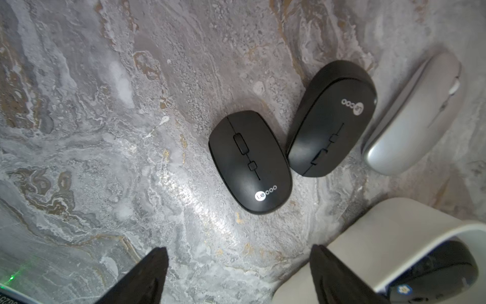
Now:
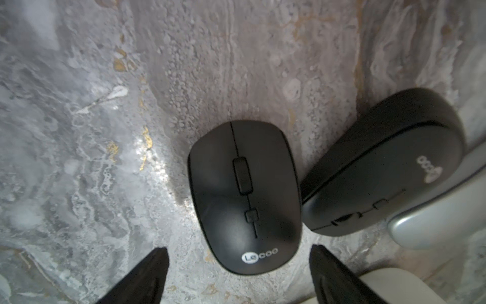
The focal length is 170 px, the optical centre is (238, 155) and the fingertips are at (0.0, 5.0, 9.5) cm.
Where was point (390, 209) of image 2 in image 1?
[350, 143]
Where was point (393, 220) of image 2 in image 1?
[365, 154]
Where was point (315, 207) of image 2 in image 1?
[295, 155]
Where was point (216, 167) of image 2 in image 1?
[225, 143]
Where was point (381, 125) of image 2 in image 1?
[315, 89]
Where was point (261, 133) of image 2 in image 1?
[246, 117]
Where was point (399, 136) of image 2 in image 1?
[324, 92]
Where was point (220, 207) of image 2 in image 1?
[233, 168]
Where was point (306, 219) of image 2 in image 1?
[294, 167]
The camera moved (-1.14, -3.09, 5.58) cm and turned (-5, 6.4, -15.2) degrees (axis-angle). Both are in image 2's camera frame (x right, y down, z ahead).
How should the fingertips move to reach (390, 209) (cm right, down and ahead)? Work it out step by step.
Match in image 1: (350, 143)
Lens distortion: small
Corrected for the turn = (350, 143) rotated by (5, -6.4, 15.2) degrees = (326, 155)
Disparity in x = 326 - 390 = -64 px
Pixels from centre = 326 - 238 = 88 px
Depth = (focal length · move right - pixels from centre · move ahead) / disparity = (170 · (-1.14) - 88 · 5.58) / (-64) = (-193.8 - 491.04) / (-64) = -684.84 / (-64) = 10.7 cm
Right of the camera ≈ 9.6 cm
Down from the camera ≈ 3.2 cm
Offset = (right, down, depth) - fingertips = (9.6, 3.2, 10.7) - (0.0, 5.0, 9.5) = (9.6, -1.8, 1.2) cm
Between the fingers? no
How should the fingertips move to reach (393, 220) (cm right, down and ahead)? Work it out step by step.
Match in image 1: (365, 154)
Lens distortion: small
Corrected for the turn = (365, 154) rotated by (5, -6.4, 15.2) degrees = (335, 168)
Disparity in x = 335 - 393 = -58 px
Pixels from centre = 335 - 238 = 97 px
Depth = (focal length · move right - pixels from centre · move ahead) / disparity = (170 · (-1.14) - 97 · 5.58) / (-58) = (-193.8 - 541.26) / (-58) = -735.06 / (-58) = 12.7 cm
Right of the camera ≈ 11.6 cm
Down from the camera ≈ 4.6 cm
Offset = (right, down, depth) - fingertips = (11.6, 4.6, 12.7) - (0.0, 5.0, 9.5) = (11.6, -0.4, 3.2) cm
Between the fingers? no
